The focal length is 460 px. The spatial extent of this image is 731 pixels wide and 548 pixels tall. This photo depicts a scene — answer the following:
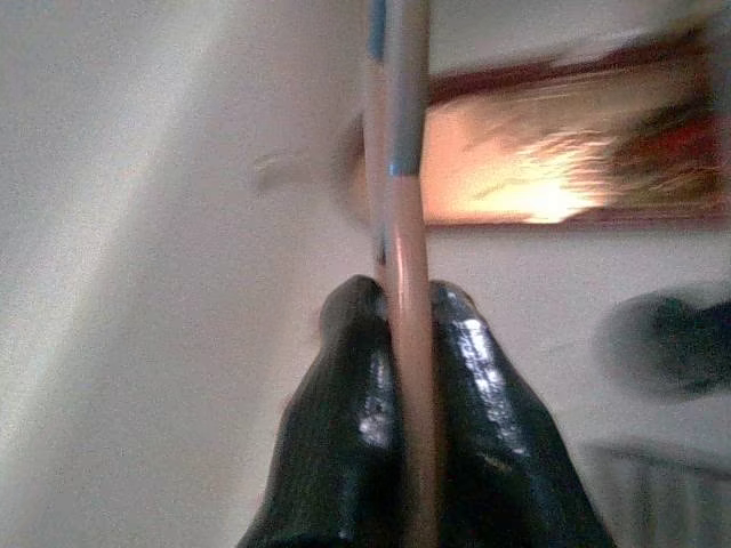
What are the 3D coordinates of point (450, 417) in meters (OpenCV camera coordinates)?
(0.011, 0.019, 0.060)

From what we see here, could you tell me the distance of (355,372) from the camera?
2.41 inches

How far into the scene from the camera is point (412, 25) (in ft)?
0.218

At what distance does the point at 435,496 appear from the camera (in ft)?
0.202

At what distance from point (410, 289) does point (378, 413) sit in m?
0.020

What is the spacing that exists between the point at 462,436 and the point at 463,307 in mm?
21

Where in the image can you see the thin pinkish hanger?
(402, 230)

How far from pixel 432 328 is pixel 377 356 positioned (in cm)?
1.1

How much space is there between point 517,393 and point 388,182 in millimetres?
38

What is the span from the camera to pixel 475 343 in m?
0.066

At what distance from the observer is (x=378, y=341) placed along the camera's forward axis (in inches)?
2.60

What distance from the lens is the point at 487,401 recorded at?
0.195 ft

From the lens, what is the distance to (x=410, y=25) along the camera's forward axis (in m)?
0.066

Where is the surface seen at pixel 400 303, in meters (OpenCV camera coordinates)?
(0.005, 0.005, 0.070)

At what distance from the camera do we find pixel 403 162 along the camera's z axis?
0.244 ft
